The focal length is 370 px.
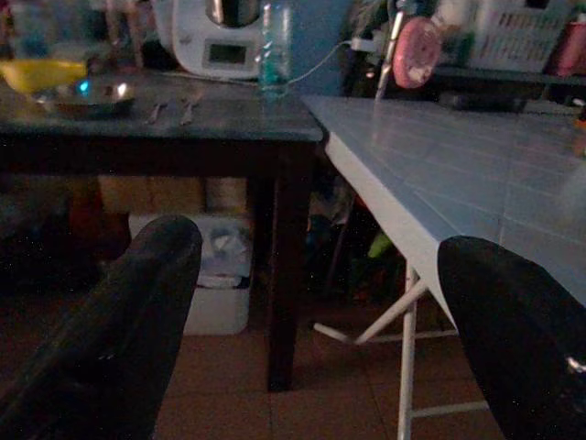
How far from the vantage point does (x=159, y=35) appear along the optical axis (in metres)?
1.019

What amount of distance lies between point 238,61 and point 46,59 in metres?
0.469

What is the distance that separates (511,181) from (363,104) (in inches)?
17.33

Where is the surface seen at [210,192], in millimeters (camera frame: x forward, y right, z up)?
(1151, -266, 82)

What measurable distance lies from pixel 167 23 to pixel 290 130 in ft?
2.204

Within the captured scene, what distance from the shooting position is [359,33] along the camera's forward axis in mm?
985

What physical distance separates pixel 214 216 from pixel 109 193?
0.307 meters

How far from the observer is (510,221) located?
1.158 ft

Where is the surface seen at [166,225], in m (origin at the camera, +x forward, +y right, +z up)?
(0.091, -0.032, -0.002)

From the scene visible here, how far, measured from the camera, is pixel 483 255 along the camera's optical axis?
3.44 inches

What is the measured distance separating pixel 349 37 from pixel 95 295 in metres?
1.109

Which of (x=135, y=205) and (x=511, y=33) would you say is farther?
(x=135, y=205)

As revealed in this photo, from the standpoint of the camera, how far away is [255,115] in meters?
0.660

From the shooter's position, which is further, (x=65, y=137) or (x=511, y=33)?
(x=511, y=33)

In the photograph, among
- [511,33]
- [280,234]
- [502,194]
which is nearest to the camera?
[502,194]

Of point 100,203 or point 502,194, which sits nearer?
point 502,194

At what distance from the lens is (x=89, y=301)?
0.064 meters

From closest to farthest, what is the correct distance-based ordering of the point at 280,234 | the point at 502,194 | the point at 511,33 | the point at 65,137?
the point at 502,194 → the point at 65,137 → the point at 280,234 → the point at 511,33

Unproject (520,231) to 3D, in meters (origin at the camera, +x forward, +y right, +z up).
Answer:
(0.335, 0.202, -0.011)

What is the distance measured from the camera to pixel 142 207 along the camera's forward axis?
1.111 m

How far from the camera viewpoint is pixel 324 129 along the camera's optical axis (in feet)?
2.112

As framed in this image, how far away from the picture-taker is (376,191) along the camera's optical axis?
428 millimetres
